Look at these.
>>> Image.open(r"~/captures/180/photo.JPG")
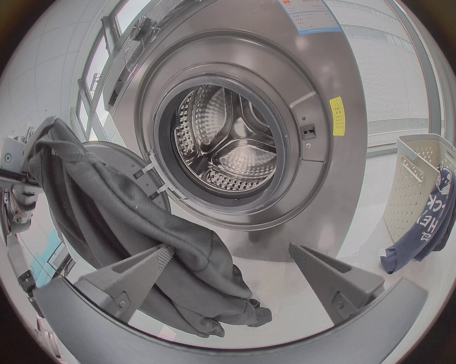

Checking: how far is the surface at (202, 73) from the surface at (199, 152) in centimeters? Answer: My estimate is 47.3 centimetres.
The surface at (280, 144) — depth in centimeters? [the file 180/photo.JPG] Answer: I'd say 18.6 centimetres.
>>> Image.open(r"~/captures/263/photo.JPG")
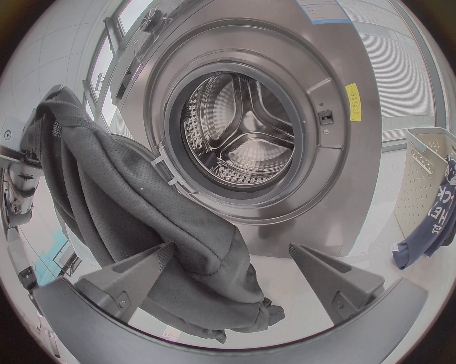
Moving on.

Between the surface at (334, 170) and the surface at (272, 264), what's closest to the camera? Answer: That's the surface at (334, 170).
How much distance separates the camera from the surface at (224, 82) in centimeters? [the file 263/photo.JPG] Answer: Approximately 41.2 centimetres.
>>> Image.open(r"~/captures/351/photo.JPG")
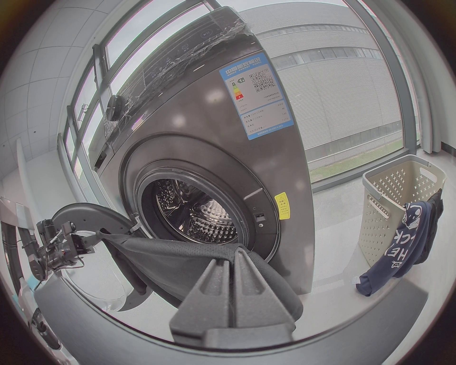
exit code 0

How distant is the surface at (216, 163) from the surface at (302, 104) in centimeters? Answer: I get 94.4 centimetres.
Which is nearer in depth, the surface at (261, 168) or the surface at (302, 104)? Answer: The surface at (261, 168) is in front.
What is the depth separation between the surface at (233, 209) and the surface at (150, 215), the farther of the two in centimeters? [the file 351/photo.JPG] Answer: About 12.4 centimetres further away.
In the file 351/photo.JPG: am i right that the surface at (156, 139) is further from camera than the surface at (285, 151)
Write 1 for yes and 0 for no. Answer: 1
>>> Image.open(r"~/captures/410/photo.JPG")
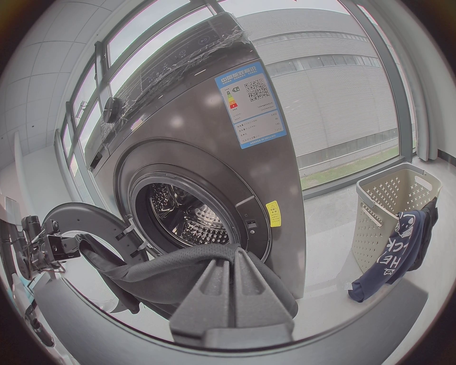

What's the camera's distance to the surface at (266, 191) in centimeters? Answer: The surface at (266, 191) sits about 19.1 centimetres away.
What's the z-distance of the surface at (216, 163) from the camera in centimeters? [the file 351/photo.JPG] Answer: Approximately 20.4 centimetres.
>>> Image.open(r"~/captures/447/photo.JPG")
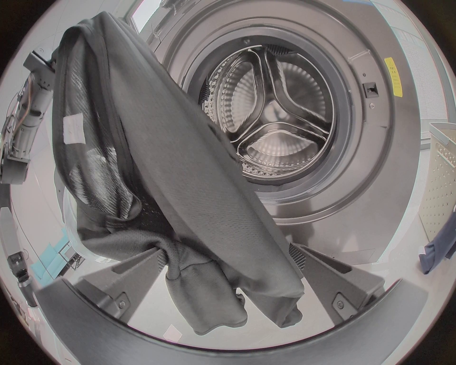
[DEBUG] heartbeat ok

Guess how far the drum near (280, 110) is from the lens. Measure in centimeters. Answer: It's about 37.9 centimetres away.
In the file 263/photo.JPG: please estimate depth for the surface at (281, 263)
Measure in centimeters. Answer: Estimated at 40.3 centimetres.
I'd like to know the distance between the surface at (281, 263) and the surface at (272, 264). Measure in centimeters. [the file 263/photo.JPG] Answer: About 3.5 centimetres, straight-line.
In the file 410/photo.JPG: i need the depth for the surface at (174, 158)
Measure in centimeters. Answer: It's about 21.3 centimetres away.
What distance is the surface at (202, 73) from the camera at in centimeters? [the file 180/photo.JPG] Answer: 15.9 centimetres, roughly.
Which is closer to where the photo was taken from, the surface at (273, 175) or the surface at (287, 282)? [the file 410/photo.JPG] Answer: The nearer one is the surface at (273, 175).
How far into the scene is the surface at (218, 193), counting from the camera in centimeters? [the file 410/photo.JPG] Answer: The camera is 22.4 centimetres from the surface at (218, 193).
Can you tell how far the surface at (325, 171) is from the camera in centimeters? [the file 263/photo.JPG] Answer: It's roughly 18.5 centimetres from the lens.
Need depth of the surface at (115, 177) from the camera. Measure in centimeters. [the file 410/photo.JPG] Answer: Around 27.0 centimetres.
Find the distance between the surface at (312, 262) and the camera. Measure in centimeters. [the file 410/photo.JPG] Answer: 45.7 centimetres.
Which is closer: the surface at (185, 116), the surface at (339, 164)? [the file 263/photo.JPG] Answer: the surface at (339, 164)
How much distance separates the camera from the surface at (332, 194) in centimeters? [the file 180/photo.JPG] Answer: Around 19.1 centimetres.
